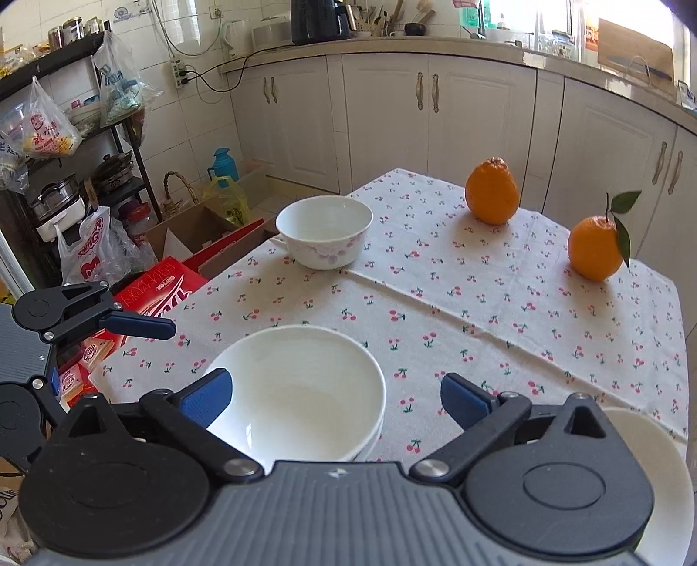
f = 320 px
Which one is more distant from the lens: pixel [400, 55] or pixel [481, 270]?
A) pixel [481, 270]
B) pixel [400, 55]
B) pixel [400, 55]
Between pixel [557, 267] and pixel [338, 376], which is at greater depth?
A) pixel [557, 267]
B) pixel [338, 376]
A) pixel [557, 267]
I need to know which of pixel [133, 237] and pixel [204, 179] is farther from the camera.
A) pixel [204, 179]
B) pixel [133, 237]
A) pixel [204, 179]
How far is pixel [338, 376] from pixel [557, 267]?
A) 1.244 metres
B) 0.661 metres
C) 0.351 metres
C) 0.351 metres
